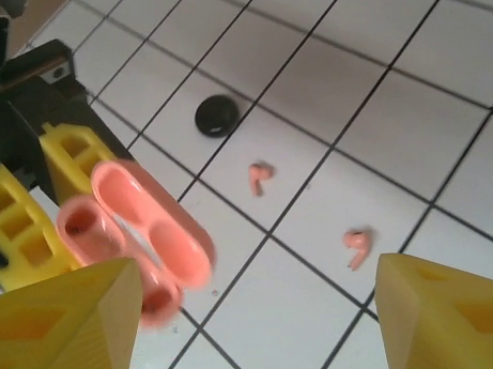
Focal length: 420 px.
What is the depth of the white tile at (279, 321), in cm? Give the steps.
True size ≈ 9.2 cm
Edges: (234, 288), (326, 356)
Size in the image = √((326 − 234)² + (356 − 288)²) = 114 px
Depth = focal length × true size / size in the image = 420 × 9.2 / 114 = 33.9 cm
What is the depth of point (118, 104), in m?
0.524
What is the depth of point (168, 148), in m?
0.466
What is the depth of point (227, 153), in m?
0.437
